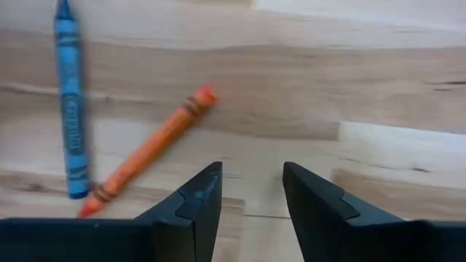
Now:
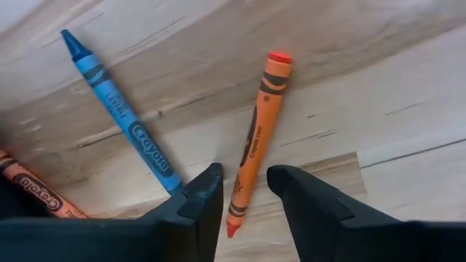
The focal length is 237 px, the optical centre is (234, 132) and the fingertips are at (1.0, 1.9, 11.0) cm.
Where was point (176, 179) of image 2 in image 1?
[83, 159]
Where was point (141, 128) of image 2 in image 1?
[74, 100]
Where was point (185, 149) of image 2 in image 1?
[106, 137]
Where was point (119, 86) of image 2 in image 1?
[82, 58]
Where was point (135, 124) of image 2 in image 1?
[72, 94]
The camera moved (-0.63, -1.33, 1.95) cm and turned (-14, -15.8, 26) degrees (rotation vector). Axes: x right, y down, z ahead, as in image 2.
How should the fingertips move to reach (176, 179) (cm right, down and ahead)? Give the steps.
Match in image 1: (83, 159)
Lens distortion: small
With the camera's turn undone = (83, 159) rotated by (14, 15.8, -26) degrees = (174, 144)
Parallax in y = 144 - 179 = -35 px
Pixels from centre = 144 - 132 = 12 px
Depth = (focal length * move down - pixels from centre * move ahead) / parallax = (237 * (-1.33) - 12 * 1.95) / (-35) = (-315.21 - 23.4) / (-35) = -338.61 / (-35) = 9.7 cm
Right of the camera = (x - centre x) * depth / focal length = (176 - 234) * 9.7 / 237 = -2.4 cm
Down from the camera = (y - centre y) * depth / focal length = (179 - 132) * 9.7 / 237 = 1.9 cm
From the fingertips = (right, down, depth) - fingertips = (-2.4, 1.9, 9.7) - (1.0, 1.9, 11.0) = (-3.4, 0.0, -1.3) cm
If I closed now, would that point be between the fingertips? maybe
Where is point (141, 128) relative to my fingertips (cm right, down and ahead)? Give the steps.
Match in image 1: (74, 100)
Lens distortion: small
With the camera's turn undone = (74, 100) rotated by (14, 15.8, -26) degrees = (141, 102)
Parallax in y = 102 - 128 = -26 px
Pixels from centre = 102 - 132 = -30 px
Depth = (focal length * move down - pixels from centre * move ahead) / parallax = (237 * (-1.33) - (-30) * 1.95) / (-26) = (-315.21 - (-58.5)) / (-26) = -256.71 / (-26) = 9.9 cm
Right of the camera = (x - centre x) * depth / focal length = (141 - 234) * 9.9 / 237 = -3.9 cm
Down from the camera = (y - centre y) * depth / focal length = (128 - 132) * 9.9 / 237 = -0.2 cm
From the fingertips = (right, down, depth) - fingertips = (-3.9, -0.2, 9.9) - (1.0, 1.9, 11.0) = (-4.9, -2.1, -1.1) cm
If I closed now, would that point be between the fingertips? no
